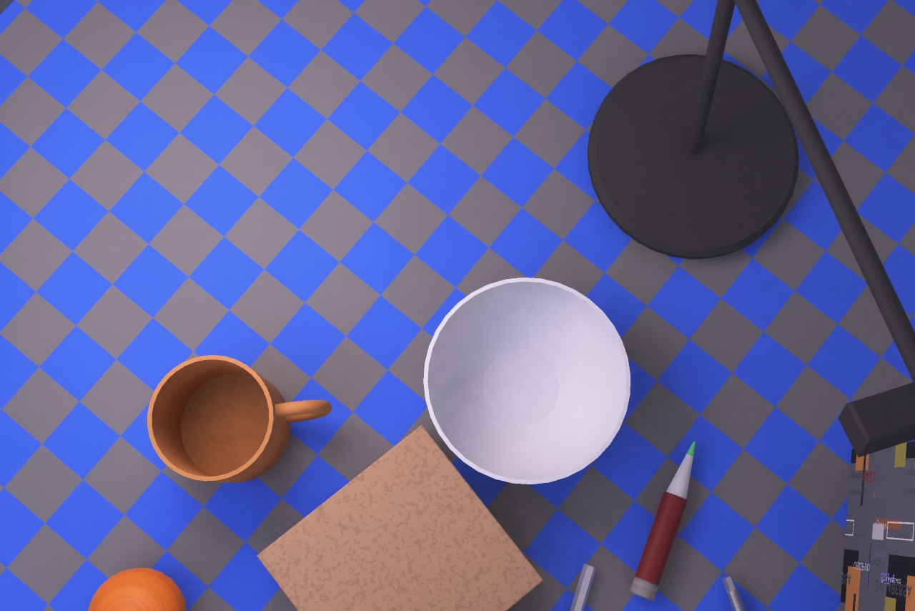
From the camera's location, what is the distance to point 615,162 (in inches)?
34.21

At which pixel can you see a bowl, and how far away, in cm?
(527,380), 85.1 cm

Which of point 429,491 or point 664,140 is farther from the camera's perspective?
point 664,140

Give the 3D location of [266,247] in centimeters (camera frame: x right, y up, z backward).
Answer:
(-15.2, 4.6, -87.0)

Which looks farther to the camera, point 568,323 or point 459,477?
point 568,323

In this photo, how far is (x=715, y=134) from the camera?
0.875 metres

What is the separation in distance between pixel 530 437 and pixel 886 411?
0.996 ft

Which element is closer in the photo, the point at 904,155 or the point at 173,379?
the point at 173,379

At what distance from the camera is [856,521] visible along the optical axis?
0.821 meters

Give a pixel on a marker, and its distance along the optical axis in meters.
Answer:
(663, 531), 0.819 meters

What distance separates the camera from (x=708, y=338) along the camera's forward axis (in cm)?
86.4

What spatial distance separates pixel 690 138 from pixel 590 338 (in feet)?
0.581

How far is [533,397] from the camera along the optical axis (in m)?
0.849

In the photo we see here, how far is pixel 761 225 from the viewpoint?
862 mm

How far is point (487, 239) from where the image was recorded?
87.4 cm

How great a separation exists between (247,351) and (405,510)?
0.614 ft

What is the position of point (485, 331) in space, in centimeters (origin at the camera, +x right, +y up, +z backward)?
(2.1, -2.0, -84.6)

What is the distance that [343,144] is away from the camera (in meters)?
0.886

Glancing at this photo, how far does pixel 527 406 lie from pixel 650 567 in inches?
5.94
